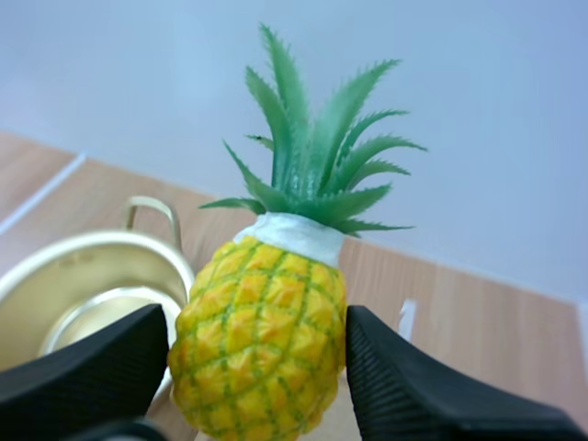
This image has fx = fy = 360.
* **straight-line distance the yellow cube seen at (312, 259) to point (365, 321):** Yellow cube not found
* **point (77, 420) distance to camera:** 7.5 cm
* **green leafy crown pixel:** (303, 170)
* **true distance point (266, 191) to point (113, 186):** 40.0 cm
